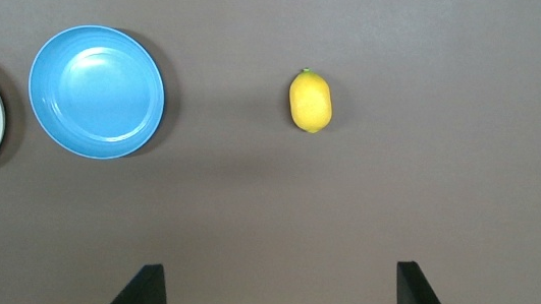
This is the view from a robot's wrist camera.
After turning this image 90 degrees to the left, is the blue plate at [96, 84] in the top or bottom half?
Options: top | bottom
bottom
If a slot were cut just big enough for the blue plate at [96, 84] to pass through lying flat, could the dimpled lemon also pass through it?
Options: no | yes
yes
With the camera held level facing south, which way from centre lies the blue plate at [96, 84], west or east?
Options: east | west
east
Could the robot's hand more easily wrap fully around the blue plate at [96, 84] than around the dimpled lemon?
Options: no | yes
no
